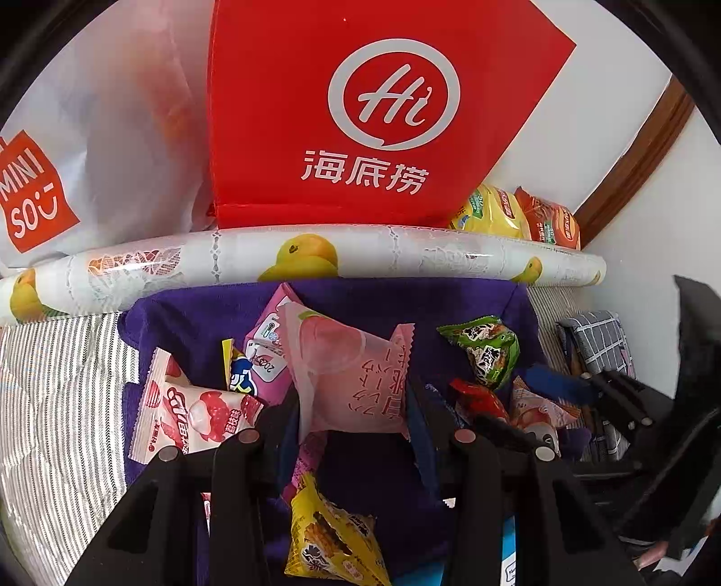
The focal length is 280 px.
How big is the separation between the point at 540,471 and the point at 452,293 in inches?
7.70

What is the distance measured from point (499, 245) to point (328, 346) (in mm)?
216

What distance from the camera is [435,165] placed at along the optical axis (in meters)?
0.185

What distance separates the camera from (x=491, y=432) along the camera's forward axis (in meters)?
0.130

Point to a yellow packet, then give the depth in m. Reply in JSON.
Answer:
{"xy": [334, 541], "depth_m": 0.090}

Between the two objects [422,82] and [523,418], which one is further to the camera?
[523,418]

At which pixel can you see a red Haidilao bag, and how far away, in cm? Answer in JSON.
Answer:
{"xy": [370, 113], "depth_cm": 13.9}

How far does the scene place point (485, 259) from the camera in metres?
0.231

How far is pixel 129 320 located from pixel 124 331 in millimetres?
15

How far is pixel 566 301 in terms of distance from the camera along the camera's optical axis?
0.360 meters

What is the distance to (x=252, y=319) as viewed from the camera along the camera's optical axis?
0.596 feet

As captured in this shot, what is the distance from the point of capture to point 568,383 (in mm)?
145

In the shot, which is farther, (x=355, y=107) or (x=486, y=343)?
(x=486, y=343)

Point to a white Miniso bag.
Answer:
[113, 135]

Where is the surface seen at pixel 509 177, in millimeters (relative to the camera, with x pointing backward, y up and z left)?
(-357, 218, -249)

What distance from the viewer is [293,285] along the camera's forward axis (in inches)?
7.20

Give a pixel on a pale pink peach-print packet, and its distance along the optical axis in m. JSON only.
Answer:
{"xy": [347, 379], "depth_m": 0.104}

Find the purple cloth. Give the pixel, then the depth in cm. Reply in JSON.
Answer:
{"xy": [189, 316], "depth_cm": 16.3}

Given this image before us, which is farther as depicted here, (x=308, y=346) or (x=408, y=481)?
(x=408, y=481)

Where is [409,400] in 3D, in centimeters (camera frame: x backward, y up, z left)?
(-10.7, -3.5, -2.2)

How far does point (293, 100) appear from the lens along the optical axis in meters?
0.122

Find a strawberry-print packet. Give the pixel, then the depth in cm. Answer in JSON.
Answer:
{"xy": [189, 410], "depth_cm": 10.6}

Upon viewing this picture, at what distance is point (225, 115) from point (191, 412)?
0.534ft
